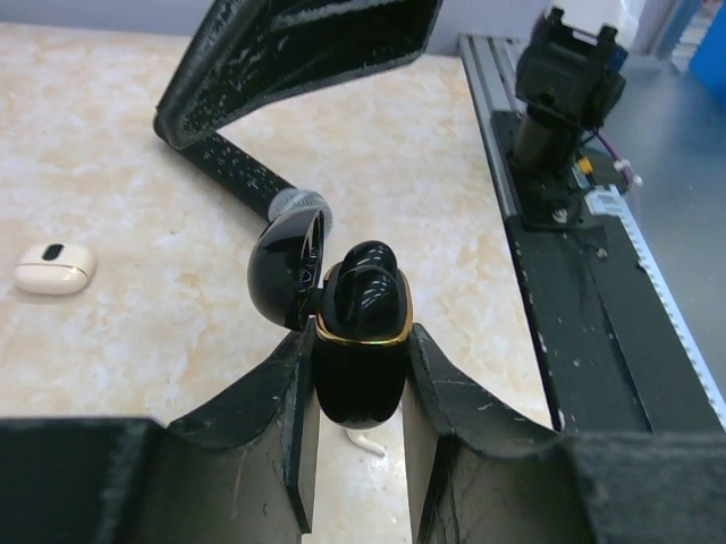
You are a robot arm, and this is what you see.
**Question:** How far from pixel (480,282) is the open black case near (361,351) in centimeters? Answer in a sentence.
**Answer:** It's about 33.3 cm.

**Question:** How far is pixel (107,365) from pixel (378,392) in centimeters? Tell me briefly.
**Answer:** Around 30.0 cm, point to point.

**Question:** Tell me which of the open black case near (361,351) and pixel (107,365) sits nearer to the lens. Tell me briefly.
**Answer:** The open black case near (361,351).

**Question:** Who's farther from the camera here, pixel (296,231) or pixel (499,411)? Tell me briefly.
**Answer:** Pixel (296,231), by depth.

